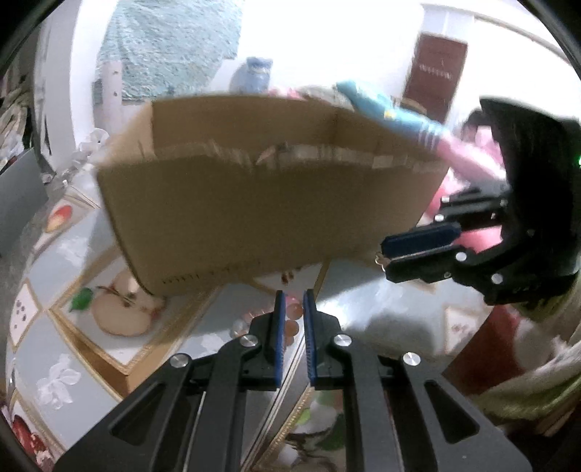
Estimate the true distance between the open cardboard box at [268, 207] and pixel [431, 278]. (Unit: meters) 0.107 metres
